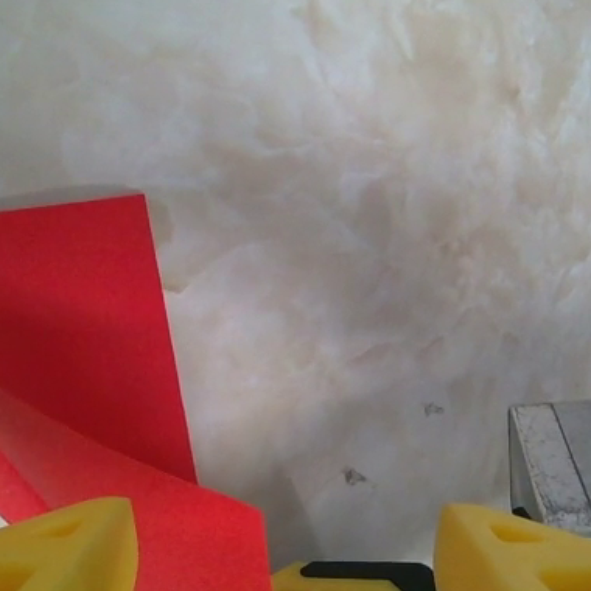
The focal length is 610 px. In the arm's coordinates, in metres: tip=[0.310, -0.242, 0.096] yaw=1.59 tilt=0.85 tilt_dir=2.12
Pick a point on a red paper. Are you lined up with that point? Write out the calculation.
Red paper: at (10, 332)
Where the gripper would land if lowered straight down: (72, 435)
Error right in the picture ≈ -0.012 m
Error up in the picture ≈ 0.025 m
Picture right, in the arm's axes = (cos(yaw), sin(yaw)) = (cos(1.59), sin(1.59)) = (-0.019, 1.000)
Picture up, in the arm's axes = (-sin(yaw), cos(yaw)) = (-1.000, -0.019)
Move = error right * picture right + error up * picture up = -0.012 * (-0.019, 1.000) + 0.025 * (-1.000, -0.019) = (-0.025, -0.012) m
Target = tip + move = (0.310, -0.242) + (-0.025, -0.012) = (0.285, -0.254) m
Length of the move = sqrt((-0.025)^2 + (-0.012)^2) = 0.028 m
Lined up (within 0.02 m)? 0.028 >= 0.02, so no
